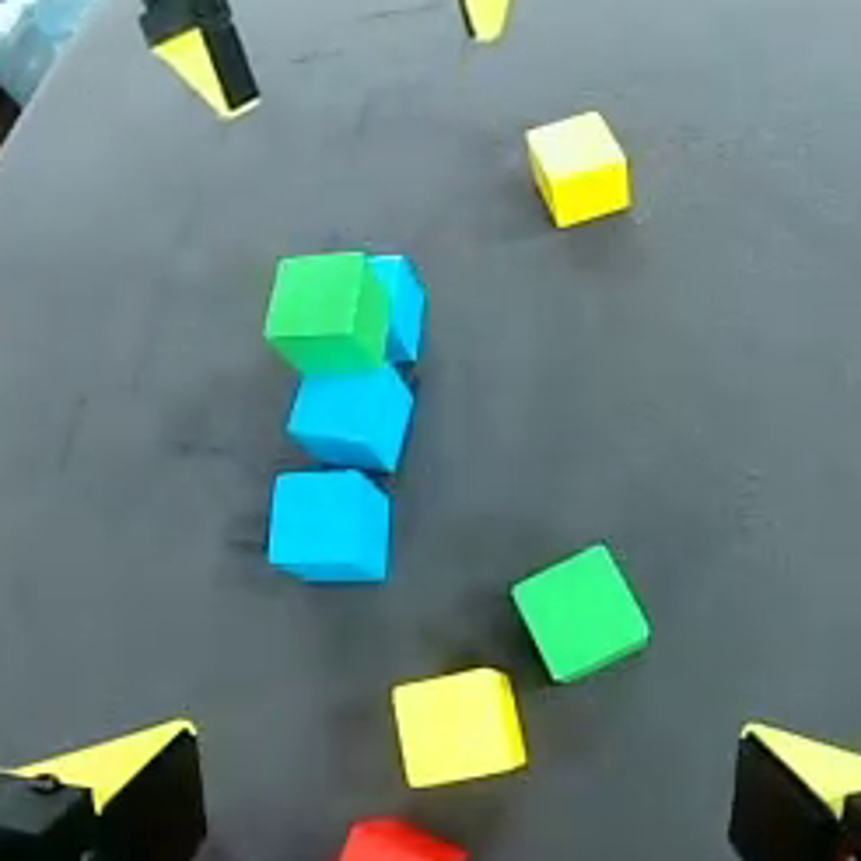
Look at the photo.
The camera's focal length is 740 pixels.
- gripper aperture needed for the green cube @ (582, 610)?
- around 30 mm
